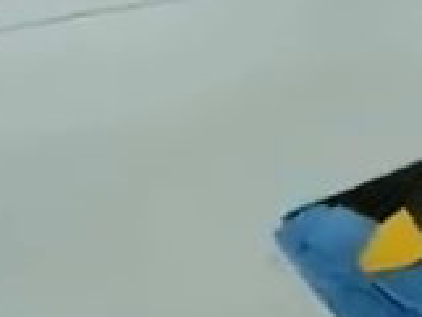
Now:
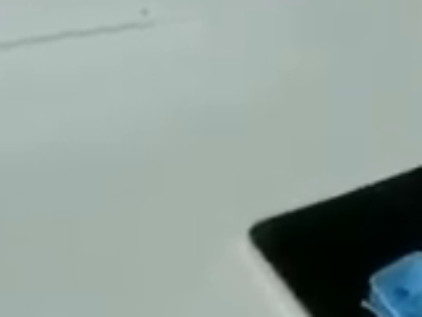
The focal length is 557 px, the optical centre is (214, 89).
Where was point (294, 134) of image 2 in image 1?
[314, 118]
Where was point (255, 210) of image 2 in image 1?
[287, 198]
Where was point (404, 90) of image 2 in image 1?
[421, 69]
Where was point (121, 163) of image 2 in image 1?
[142, 152]
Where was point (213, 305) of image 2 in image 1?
[244, 300]
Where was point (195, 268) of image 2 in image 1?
[223, 262]
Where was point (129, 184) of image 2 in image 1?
[151, 174]
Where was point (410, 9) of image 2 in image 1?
out of view
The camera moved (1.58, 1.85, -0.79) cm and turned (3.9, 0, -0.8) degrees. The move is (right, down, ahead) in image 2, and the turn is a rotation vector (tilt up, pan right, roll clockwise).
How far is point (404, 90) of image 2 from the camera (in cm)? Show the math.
In image 1: (421, 69)
Lens distortion: too large to triangulate
Estimated depth ≈ 56.7 cm
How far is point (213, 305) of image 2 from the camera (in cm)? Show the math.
In image 1: (244, 300)
Lens distortion: too large to triangulate
Estimated depth ≈ 30.6 cm
